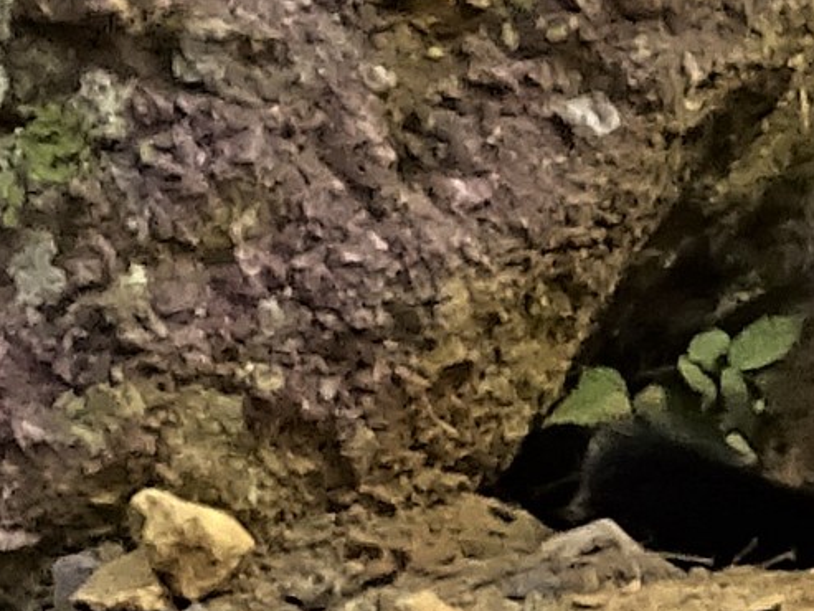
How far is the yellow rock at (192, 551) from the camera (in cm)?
352.3
